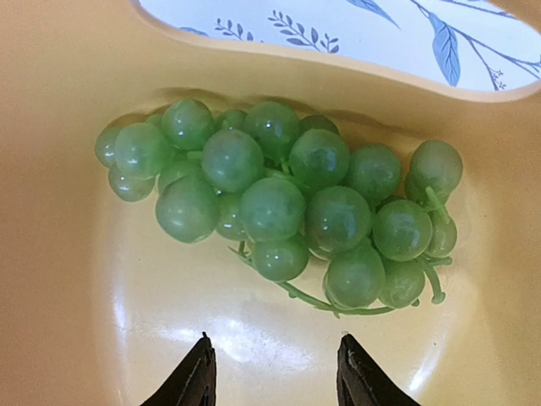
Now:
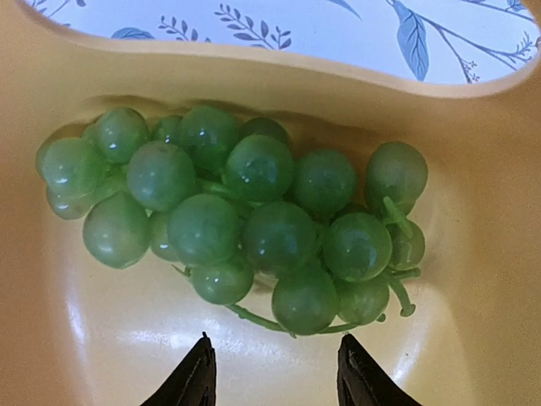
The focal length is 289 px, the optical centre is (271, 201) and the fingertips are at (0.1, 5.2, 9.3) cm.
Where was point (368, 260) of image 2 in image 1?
[413, 241]
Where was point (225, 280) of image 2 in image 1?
[284, 257]
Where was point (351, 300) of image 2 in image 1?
[391, 283]
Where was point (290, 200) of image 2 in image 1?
[347, 185]
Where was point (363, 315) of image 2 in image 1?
[401, 297]
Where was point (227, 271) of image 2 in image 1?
[287, 250]
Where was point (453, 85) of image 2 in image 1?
[484, 92]
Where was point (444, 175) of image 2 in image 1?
[474, 173]
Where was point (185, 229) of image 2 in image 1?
[258, 206]
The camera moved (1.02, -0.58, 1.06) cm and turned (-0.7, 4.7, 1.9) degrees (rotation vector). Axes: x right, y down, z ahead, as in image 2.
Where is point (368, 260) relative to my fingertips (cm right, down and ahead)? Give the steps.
In image 1: (413, 241)
Lens distortion: significant, but it mostly cancels in the depth
Corrected for the turn = (413, 241) rotated by (0.7, -4.7, -1.9) degrees = (386, 232)
Disparity in y = 232 - 260 = -28 px
Pixels from centre = 232 - 201 = 31 px
Depth = (focal length * move down - pixels from centre * move ahead) / disparity = (289 * (-0.58) - 31 * 1.06) / (-28) = (-167.62 - 32.86) / (-28) = -200.48 / (-28) = 7.2 cm
Right of the camera ~ 2.6 cm
Down from the camera ~ 1.5 cm
Offset = (right, down, depth) - fingertips = (2.6, 1.5, 7.2) - (0.1, 5.2, 9.3) = (2.5, -3.7, -2.1) cm
Would the fingertips close on that exact spot? no
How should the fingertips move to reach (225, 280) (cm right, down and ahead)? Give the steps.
In image 1: (284, 257)
Lens distortion: small
Corrected for the turn = (284, 257) rotated by (0.7, -4.7, -1.9) degrees = (262, 253)
Disparity in x = 262 - 225 = 37 px
Pixels from centre = 262 - 271 = -9 px
Depth = (focal length * move right - pixels from centre * move ahead) / disparity = (289 * 1.02 - (-9) * 1.06) / 37 = (294.78 - (-9.54)) / 37 = 304.32 / 37 = 8.2 cm
Right of the camera = (x - centre x) * depth / focal length = (225 - 271) * 8.2 / 289 = -1.3 cm
Down from the camera = (y - centre y) * depth / focal length = (280 - 201) * 8.2 / 289 = 2.2 cm
Offset = (right, down, depth) - fingertips = (-1.3, 2.2, 8.2) - (0.1, 5.2, 9.3) = (-1.4, -3.0, -1.1) cm
Would the fingertips close on that exact spot? no
